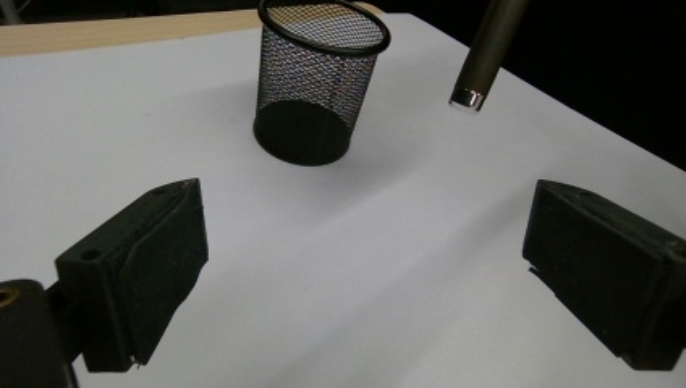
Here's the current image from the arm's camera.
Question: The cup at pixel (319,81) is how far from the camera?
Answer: Around 22.7 centimeters.

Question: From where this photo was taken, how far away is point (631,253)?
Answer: Around 6.3 centimeters.

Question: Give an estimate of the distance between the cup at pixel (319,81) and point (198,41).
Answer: Around 21.8 centimeters.

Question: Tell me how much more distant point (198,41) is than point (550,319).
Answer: Around 13.6 centimeters.

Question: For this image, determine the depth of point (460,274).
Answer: Around 24.2 centimeters.

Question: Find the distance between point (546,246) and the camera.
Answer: Around 8.3 centimeters.

